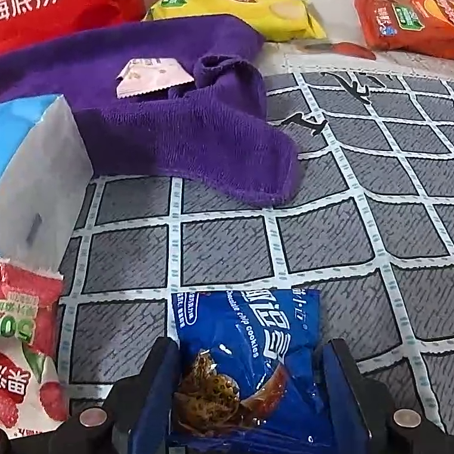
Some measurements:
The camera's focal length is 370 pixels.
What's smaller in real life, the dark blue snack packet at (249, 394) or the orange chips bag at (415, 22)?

dark blue snack packet

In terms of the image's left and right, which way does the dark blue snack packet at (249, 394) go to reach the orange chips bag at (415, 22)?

right

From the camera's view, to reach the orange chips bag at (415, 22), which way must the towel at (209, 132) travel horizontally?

right

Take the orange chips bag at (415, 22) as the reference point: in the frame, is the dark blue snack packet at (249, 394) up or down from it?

down

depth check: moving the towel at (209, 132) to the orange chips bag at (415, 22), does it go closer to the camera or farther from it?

farther

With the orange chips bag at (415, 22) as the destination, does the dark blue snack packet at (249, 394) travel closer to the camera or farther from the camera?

farther

